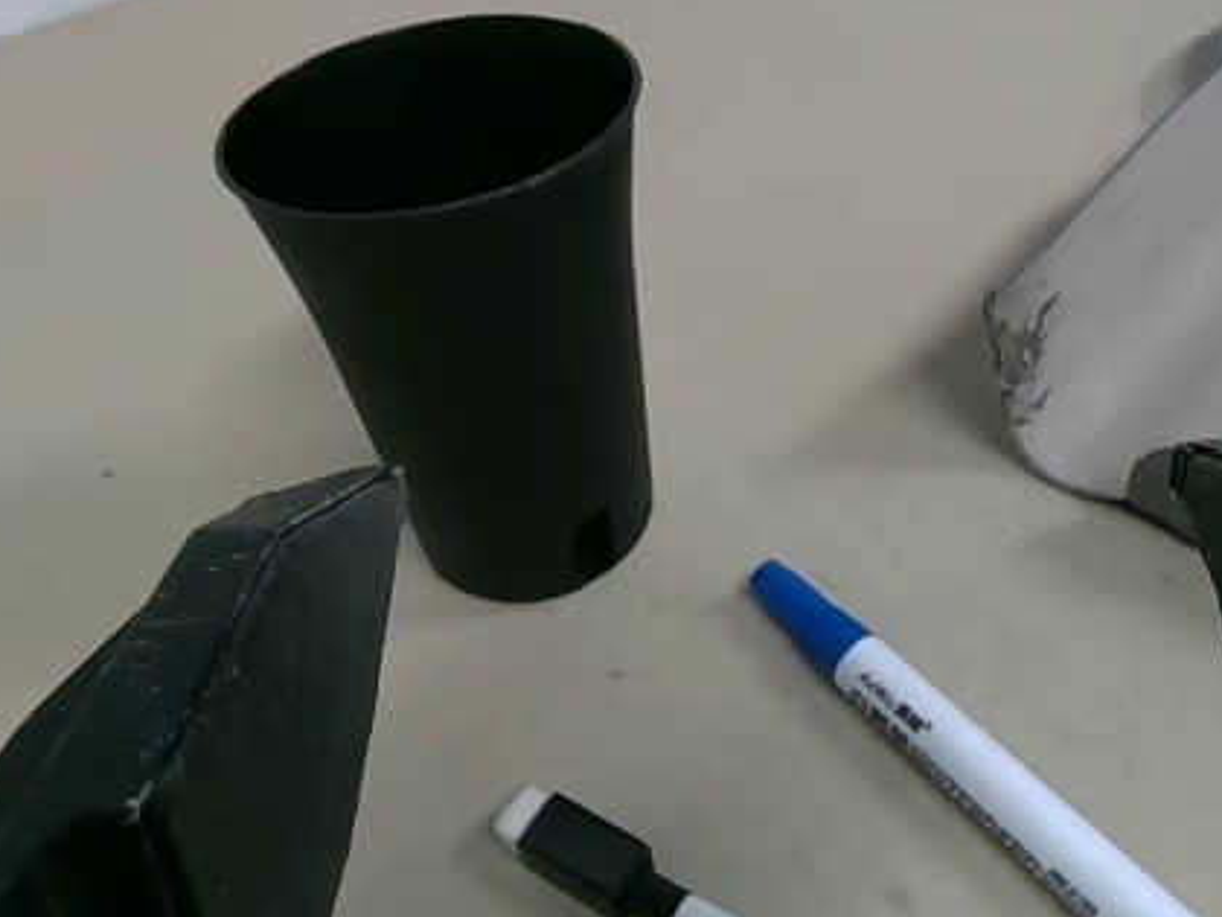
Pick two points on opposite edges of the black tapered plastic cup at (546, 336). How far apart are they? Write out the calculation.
Actual size ≈ 11.9 cm
Endpoints: (382, 32), (647, 521)
Apparent size = √((647 - 382)² + (521 - 32)²) = 556 px
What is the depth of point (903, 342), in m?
0.31
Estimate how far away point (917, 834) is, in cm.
20.4
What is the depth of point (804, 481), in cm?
27.3
